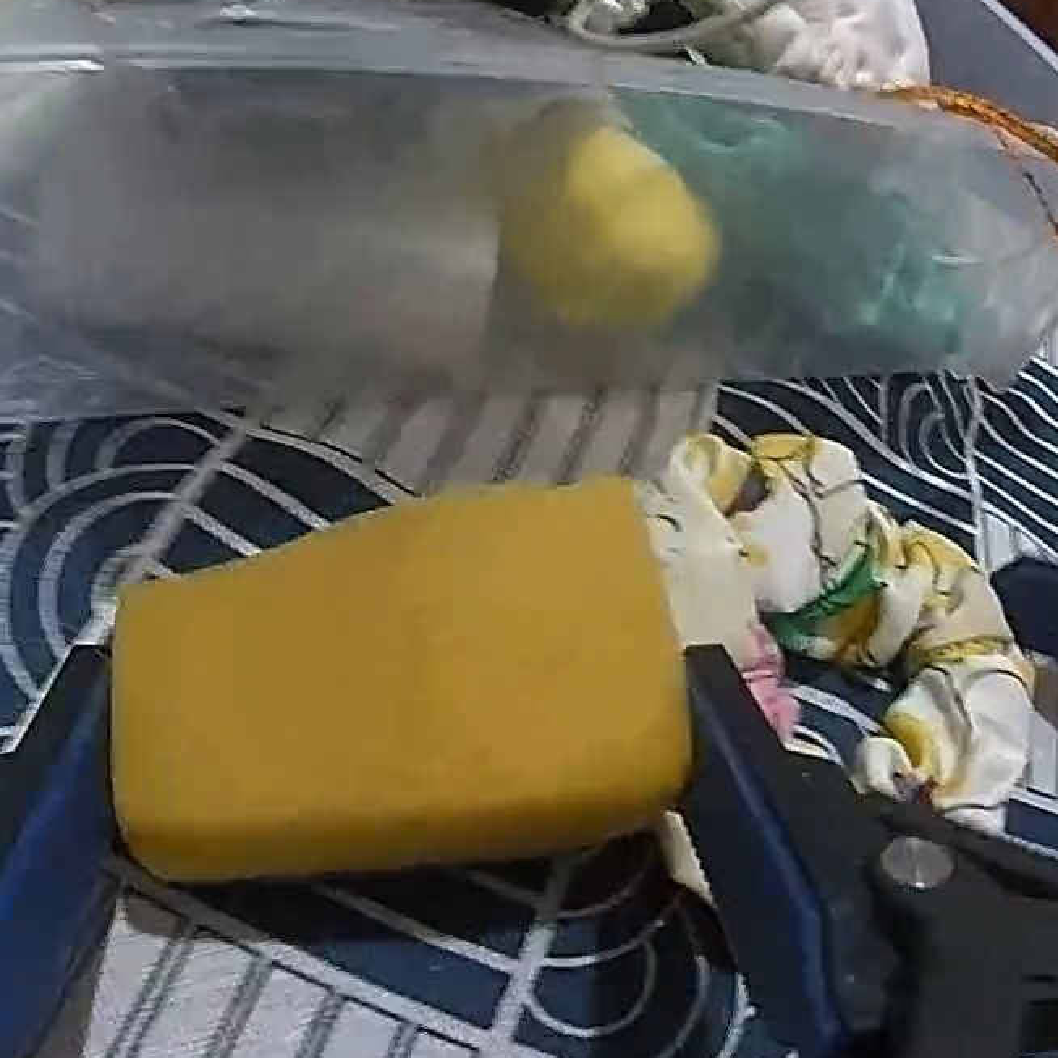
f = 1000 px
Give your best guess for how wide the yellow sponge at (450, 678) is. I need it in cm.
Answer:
roughly 4 cm
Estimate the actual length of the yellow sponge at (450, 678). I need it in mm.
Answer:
I'd guess 64 mm.
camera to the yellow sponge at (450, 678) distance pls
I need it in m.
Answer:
Somewhere near 0.11 m.
